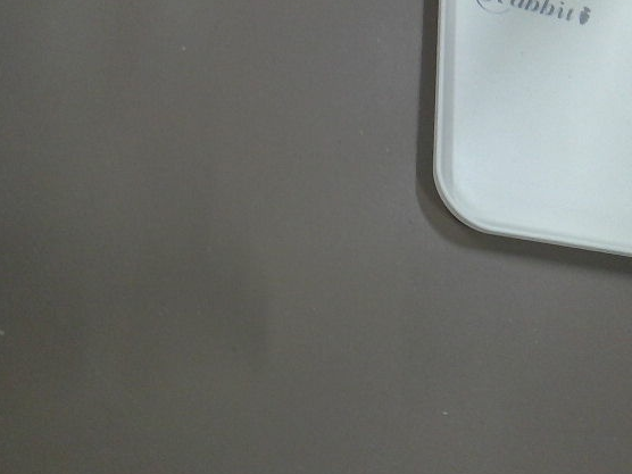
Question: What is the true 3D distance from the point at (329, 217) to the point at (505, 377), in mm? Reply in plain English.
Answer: Looks like 125 millimeters.

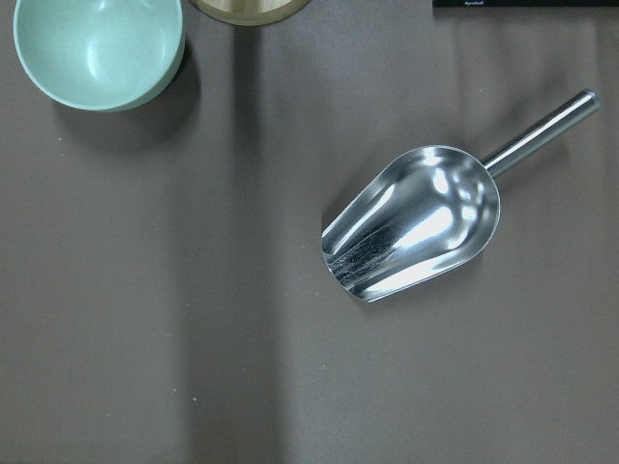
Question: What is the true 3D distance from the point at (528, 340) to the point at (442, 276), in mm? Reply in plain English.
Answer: Looks like 90 millimeters.

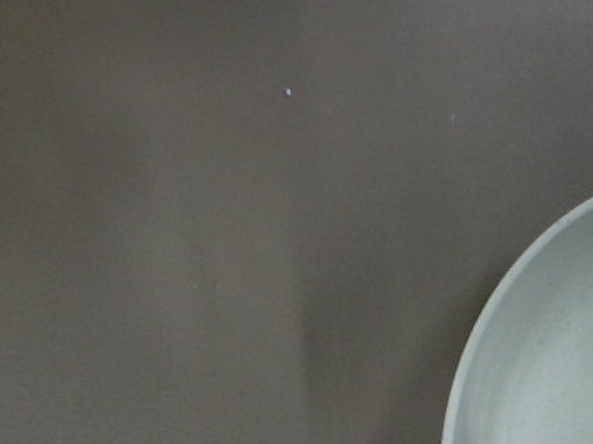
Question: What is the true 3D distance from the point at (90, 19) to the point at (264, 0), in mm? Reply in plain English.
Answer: Looks like 62 millimeters.

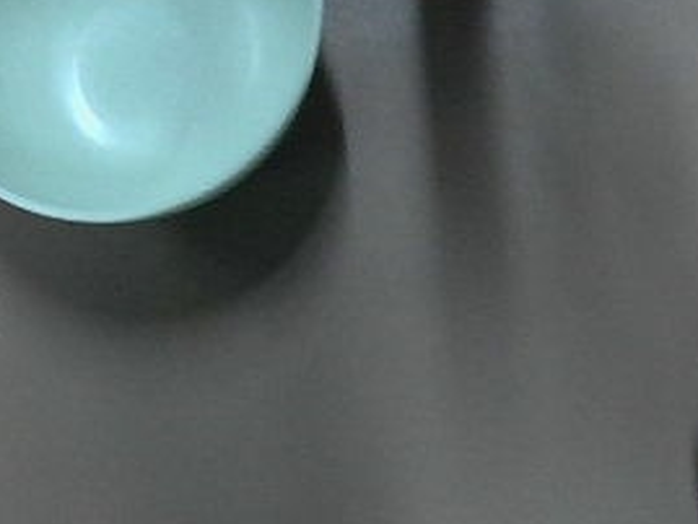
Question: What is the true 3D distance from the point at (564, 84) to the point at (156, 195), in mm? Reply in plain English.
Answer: Looks like 142 millimeters.

